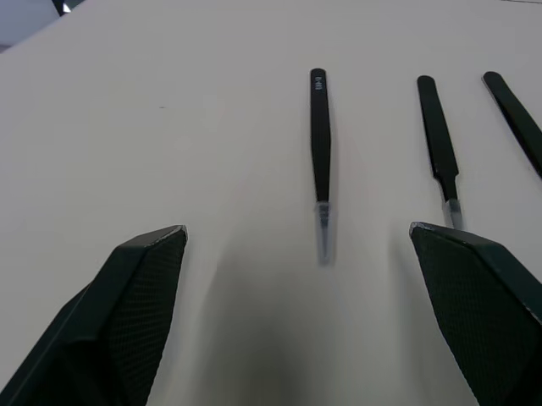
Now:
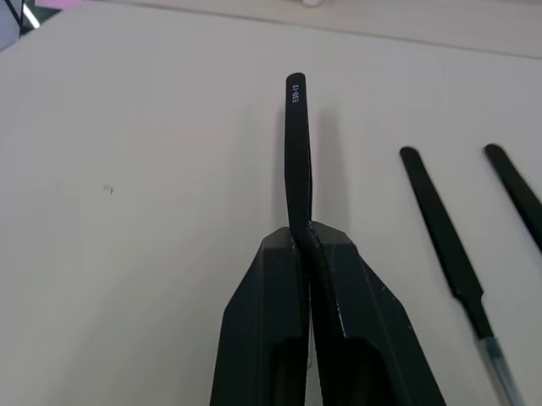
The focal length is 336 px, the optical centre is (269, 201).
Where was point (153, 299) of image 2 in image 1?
[209, 179]
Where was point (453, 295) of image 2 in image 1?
[434, 176]
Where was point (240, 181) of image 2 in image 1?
[270, 107]
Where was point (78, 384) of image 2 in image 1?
[161, 227]
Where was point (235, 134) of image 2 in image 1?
[265, 76]
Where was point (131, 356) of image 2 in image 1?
[196, 211]
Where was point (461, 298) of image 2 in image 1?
[438, 176]
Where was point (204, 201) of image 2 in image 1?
[243, 121]
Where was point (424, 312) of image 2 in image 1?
[410, 188]
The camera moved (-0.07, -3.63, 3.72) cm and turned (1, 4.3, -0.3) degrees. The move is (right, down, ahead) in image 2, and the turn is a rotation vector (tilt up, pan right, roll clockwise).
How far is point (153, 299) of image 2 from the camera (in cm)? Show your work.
In image 1: (209, 179)
Lens distortion: small
Corrected for the turn = (209, 179) rotated by (-1, -4.3, 0.3) degrees = (183, 184)
Shift in y = 184 − 299 = -115 px
Pixels from centre = 184 − 201 = -17 px
Depth = (focal length × move down − pixels from centre × move ahead) / shift = (336 × (-3.63) − (-17) × 3.72) / (-115) = (-1219.68 − (-63.24)) / (-115) = -1156.44 / (-115) = 10.1 cm
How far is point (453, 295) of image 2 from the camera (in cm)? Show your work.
In image 1: (434, 176)
Lens distortion: small
Corrected for the turn = (434, 176) rotated by (-1, -4.3, 0.3) degrees = (404, 183)
Shift in y = 183 − 295 = -112 px
Pixels from centre = 183 − 201 = -18 px
Depth = (focal length × move down − pixels from centre × move ahead) / shift = (336 × (-3.63) − (-18) × 3.72) / (-112) = (-1219.68 − (-66.96)) / (-112) = -1152.72 / (-112) = 10.3 cm
